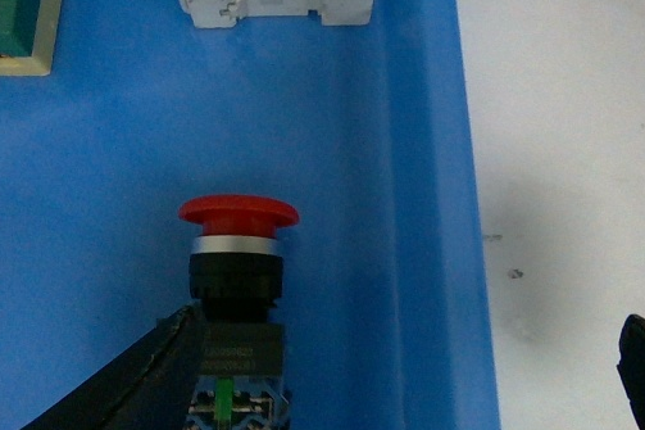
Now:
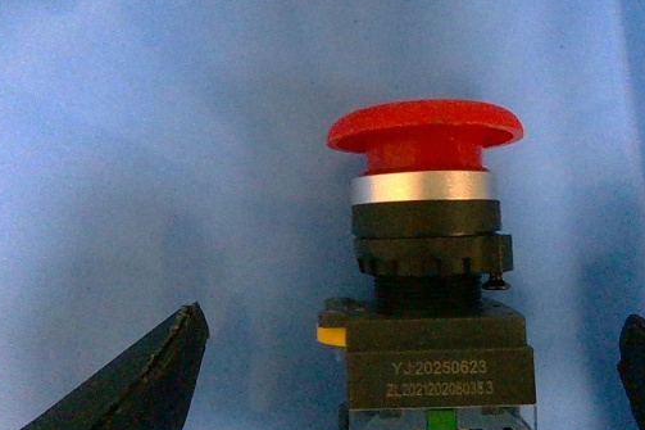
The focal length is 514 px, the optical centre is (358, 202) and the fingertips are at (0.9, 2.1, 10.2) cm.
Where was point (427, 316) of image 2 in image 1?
[225, 322]
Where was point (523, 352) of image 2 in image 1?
[276, 344]
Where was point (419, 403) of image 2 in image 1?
[211, 373]
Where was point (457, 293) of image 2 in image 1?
[247, 309]
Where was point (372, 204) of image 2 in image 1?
[203, 253]
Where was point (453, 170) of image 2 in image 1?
[252, 236]
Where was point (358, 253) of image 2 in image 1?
[190, 283]
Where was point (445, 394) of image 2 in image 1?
[226, 368]
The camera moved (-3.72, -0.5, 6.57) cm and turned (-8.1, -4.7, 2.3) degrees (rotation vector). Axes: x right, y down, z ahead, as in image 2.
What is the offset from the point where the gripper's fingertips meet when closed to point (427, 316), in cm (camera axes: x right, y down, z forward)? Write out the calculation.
Same point in image 1: (225, 322)
Lens distortion: small
Corrected for the turn = (225, 322) rotated by (8.1, 4.7, -2.3) degrees = (275, 250)
Parallax in x = 275 - 427 = -152 px
Pixels from centre = 275 - 358 = -83 px
Depth = (focal length × move right - pixels from centre × move ahead) / parallax = (514 × (-3.72) - (-83) × 6.57) / (-152) = (-1912.08 - (-545.31)) / (-152) = -1366.77 / (-152) = 9.0 cm
Right of the camera = (x - centre x) × depth / focal length = (427 - 358) × 9.0 / 514 = 1.2 cm
Down from the camera = (y - centre y) × depth / focal length = (316 - 202) × 9.0 / 514 = 2.0 cm
Offset = (right, down, depth) - fingertips = (1.2, 2.0, 9.0) - (0.9, 2.1, 10.2) = (0.3, -0.1, -1.2) cm
Between the fingers? yes
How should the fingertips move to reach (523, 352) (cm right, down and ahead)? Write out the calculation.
Same point in image 1: (276, 344)
Lens distortion: small
Corrected for the turn = (276, 344) rotated by (8.1, 4.7, -2.3) degrees = (325, 270)
Parallax in x = 325 - 523 = -198 px
Pixels from centre = 325 - 358 = -33 px
Depth = (focal length × move right - pixels from centre × move ahead) / parallax = (514 × (-3.72) - (-33) × 6.57) / (-198) = (-1912.08 - (-216.81)) / (-198) = -1695.27 / (-198) = 8.6 cm
Right of the camera = (x - centre x) × depth / focal length = (523 - 358) × 8.6 / 514 = 2.8 cm
Down from the camera = (y - centre y) × depth / focal length = (352 - 202) × 8.6 / 514 = 2.5 cm
Offset = (right, down, depth) - fingertips = (2.8, 2.5, 8.6) - (0.9, 2.1, 10.2) = (1.9, 0.4, -1.6) cm
Between the fingers? yes
